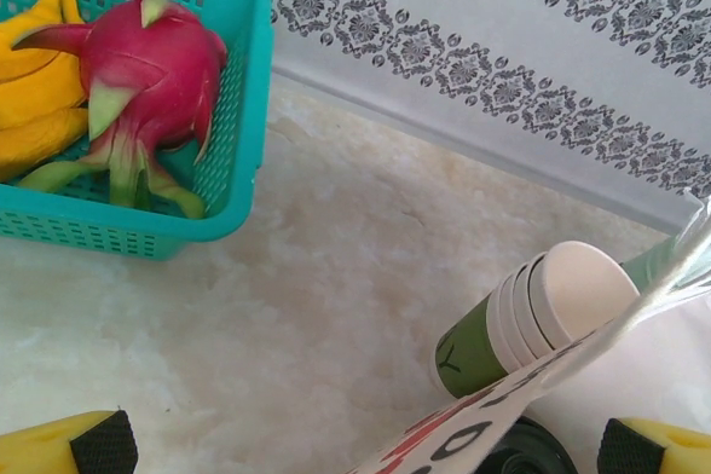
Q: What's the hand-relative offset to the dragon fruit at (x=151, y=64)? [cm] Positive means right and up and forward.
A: [-14.5, 5.4, 27.3]
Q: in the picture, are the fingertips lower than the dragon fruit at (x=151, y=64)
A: yes
